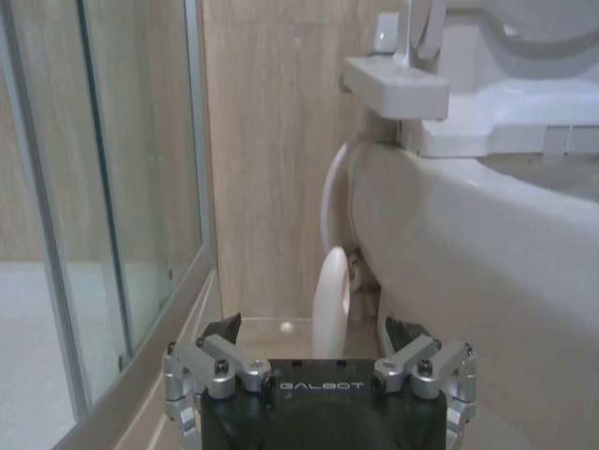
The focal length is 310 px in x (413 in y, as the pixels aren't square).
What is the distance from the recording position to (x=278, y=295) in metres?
0.861

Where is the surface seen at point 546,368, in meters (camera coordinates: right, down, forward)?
(0.207, 0.088, 0.249)

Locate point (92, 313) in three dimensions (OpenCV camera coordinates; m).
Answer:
(-0.289, 0.089, 0.422)

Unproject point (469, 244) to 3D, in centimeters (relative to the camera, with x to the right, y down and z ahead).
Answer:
(17.4, 1.2, 30.8)

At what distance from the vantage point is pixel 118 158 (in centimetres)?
47.5

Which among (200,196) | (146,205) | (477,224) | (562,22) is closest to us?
(477,224)

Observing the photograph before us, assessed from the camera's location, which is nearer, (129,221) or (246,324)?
(129,221)

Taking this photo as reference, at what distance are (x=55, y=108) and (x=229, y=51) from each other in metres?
0.459

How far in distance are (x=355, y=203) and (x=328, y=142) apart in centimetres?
19.4

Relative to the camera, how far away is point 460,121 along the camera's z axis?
0.413 metres

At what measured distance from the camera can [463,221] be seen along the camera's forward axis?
12.39 inches

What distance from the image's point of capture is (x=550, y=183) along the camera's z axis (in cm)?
43.7

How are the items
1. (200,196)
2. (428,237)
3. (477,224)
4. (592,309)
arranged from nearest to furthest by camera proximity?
(592,309)
(477,224)
(428,237)
(200,196)

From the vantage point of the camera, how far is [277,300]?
34.05 inches

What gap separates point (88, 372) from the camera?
0.417m

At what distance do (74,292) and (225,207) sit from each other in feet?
1.422

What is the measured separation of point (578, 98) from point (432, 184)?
0.274 m

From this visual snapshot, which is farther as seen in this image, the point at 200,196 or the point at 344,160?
the point at 200,196

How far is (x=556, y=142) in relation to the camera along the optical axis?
1.377ft

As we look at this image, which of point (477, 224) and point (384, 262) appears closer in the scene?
point (477, 224)

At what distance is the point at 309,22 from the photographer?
72.7 cm

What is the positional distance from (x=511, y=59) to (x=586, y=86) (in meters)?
0.117

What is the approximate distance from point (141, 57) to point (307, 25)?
14.80 inches
